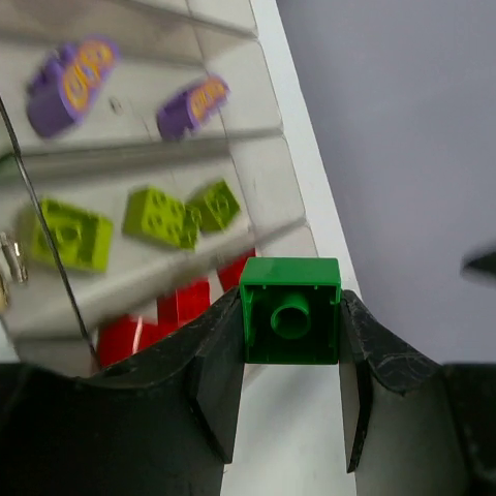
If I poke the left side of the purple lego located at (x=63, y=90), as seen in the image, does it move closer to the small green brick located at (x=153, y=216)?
yes
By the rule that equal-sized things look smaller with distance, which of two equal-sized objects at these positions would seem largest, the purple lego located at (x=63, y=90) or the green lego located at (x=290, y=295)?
the green lego
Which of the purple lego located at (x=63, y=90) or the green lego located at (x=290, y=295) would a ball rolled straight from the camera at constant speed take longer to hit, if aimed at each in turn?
the purple lego
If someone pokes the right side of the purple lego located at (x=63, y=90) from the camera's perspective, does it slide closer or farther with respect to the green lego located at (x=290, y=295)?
farther
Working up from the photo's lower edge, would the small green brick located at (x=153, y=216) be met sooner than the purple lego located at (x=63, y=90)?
yes
